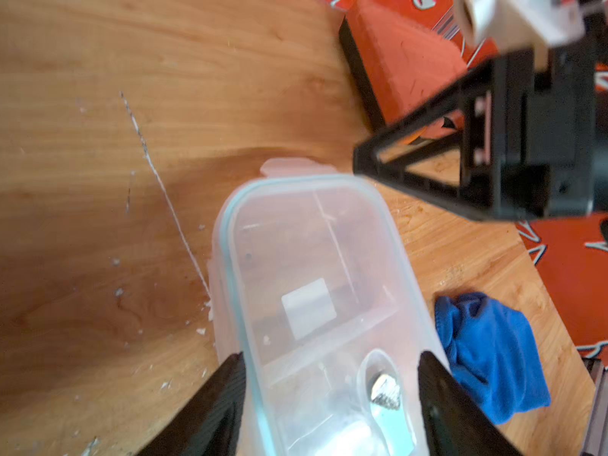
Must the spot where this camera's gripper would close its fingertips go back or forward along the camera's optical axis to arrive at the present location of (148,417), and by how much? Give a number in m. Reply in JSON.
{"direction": "forward", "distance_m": 0.063}

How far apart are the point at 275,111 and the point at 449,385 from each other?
0.880ft

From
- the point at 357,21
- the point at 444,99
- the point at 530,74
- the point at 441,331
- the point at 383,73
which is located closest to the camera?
the point at 530,74

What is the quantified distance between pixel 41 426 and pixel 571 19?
32.7 cm

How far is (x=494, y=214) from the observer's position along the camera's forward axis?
11.9 centimetres

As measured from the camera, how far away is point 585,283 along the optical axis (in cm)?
45.9

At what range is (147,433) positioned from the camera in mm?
157

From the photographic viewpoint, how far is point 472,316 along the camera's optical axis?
10.93 inches

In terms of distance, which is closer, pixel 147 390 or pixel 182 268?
pixel 147 390

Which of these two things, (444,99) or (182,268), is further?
(182,268)

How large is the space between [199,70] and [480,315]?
375 mm

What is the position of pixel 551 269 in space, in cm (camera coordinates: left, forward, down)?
(-52.9, 49.7, 8.4)

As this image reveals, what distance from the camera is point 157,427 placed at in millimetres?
160

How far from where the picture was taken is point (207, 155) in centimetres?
22.5

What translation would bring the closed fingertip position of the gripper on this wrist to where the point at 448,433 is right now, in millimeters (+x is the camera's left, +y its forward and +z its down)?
(-31, -27, 6)

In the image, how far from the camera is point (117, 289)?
17.2 centimetres

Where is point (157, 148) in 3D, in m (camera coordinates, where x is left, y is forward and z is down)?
(0.112, 0.209, -0.059)

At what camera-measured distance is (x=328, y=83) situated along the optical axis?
0.33 meters

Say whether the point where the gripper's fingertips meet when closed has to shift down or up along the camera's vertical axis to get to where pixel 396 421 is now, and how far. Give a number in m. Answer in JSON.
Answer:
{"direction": "down", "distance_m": 0.082}

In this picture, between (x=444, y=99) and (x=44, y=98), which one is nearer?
(x=444, y=99)

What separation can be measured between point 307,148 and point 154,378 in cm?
22.2

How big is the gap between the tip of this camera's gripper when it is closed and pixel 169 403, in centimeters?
12.4

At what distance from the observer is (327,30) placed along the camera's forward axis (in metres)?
0.37

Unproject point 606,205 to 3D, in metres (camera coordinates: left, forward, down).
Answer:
(-0.132, 0.099, -0.009)

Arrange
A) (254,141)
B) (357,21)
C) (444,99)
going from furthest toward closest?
(357,21) → (254,141) → (444,99)

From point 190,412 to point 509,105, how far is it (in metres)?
0.16
